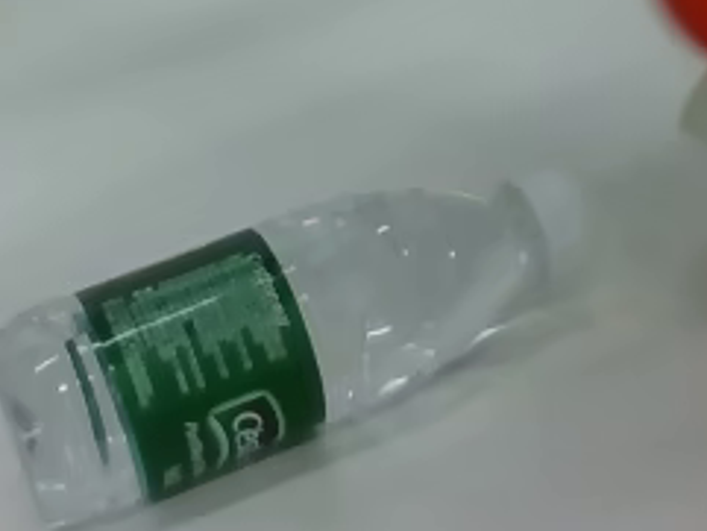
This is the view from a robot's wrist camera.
gripper aperture needed for the bottle at pixel (145,385)? A rough figure will do.
Roughly 6 centimeters.

how big is the bottle at pixel (145,385) lengthwise
A rough figure will do.
Roughly 17 centimeters.

